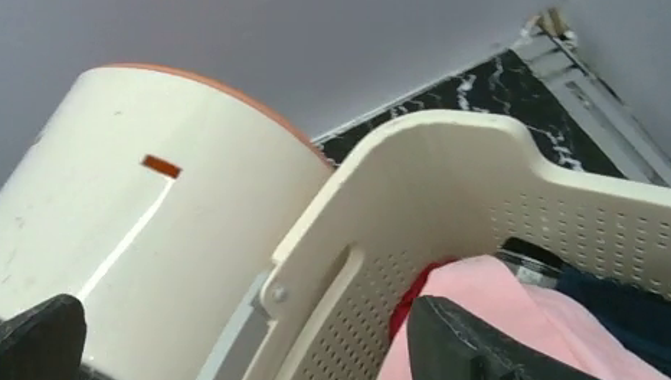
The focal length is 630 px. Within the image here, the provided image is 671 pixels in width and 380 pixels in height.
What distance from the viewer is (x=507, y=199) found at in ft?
1.23

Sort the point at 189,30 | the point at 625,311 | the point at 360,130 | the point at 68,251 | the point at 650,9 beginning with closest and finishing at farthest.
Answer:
the point at 68,251
the point at 625,311
the point at 650,9
the point at 189,30
the point at 360,130

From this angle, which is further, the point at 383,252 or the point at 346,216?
the point at 383,252

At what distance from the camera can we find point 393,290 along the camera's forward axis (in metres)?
0.42

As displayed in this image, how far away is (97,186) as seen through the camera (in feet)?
1.07

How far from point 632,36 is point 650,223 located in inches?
10.43

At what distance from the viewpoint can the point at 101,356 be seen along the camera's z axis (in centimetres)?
28.5

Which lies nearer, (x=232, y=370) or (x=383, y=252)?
(x=232, y=370)

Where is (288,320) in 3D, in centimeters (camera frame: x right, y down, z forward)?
(-2.6, 7.2, 34.0)

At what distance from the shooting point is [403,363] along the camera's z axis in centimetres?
31.0

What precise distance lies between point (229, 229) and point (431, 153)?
122 mm

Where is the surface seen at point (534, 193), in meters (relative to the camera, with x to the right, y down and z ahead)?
(0.110, 0.003, 0.359)

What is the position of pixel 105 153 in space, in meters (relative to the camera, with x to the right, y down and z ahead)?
(-0.127, -0.020, 0.336)

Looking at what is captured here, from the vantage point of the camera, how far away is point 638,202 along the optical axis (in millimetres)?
324

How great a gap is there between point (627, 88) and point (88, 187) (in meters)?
0.48

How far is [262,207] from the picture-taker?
337 millimetres

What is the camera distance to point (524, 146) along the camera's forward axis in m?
0.34

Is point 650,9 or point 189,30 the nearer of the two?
point 650,9

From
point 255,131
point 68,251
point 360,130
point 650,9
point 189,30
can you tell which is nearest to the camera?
point 68,251

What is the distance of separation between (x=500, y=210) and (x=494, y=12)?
313mm

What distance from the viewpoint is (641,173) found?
541mm

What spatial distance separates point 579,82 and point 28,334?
0.59 m

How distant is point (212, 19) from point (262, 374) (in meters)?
0.34
